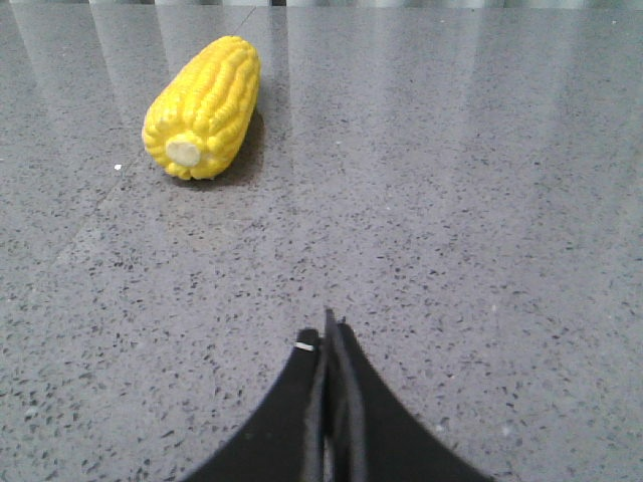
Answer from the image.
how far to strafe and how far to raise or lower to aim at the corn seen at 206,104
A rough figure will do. 0.06 metres left, then 0.04 metres up
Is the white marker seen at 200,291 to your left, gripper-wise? not found
